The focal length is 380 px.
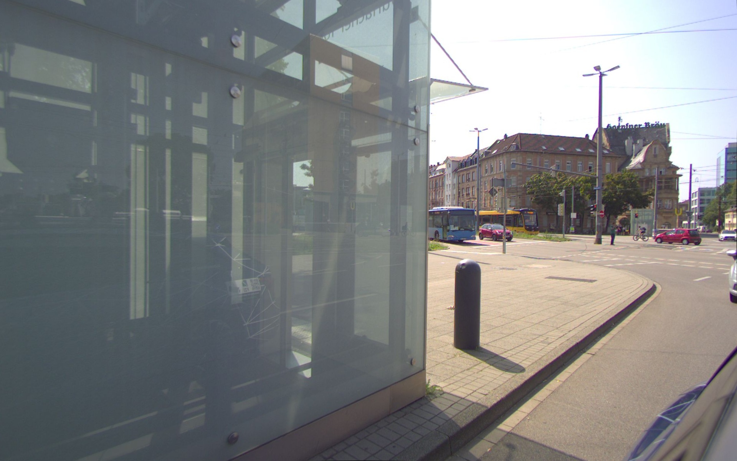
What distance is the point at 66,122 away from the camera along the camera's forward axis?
144cm

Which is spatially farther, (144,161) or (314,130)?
(314,130)

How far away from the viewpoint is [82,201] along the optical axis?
146 cm

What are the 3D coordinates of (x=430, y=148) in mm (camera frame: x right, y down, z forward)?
(539, -611, 3098)

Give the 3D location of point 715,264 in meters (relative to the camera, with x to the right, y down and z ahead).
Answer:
(14.14, 1.49, 15.33)

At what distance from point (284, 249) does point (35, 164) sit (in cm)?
111

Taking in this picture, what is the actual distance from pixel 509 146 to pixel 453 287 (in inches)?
2891

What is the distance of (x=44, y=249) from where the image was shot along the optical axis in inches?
54.5

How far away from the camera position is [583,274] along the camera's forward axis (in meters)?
11.4

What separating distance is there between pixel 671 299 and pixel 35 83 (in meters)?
10.3

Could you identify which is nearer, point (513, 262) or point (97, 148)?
point (97, 148)

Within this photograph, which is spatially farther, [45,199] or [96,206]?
[96,206]

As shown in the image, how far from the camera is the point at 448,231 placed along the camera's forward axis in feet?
104

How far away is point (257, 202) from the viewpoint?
2.04 meters

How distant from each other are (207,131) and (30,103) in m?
0.64

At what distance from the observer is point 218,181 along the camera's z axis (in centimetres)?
189

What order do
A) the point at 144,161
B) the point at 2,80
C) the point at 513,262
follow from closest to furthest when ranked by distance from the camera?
the point at 2,80 < the point at 144,161 < the point at 513,262

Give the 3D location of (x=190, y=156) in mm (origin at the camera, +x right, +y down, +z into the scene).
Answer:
(-808, -312, 1776)

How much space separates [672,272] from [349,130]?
15.0 metres

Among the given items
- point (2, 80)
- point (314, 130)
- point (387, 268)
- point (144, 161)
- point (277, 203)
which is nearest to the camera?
point (2, 80)

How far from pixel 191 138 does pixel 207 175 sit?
0.18 m

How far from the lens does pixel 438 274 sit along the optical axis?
442 inches

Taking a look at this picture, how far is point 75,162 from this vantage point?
4.80ft
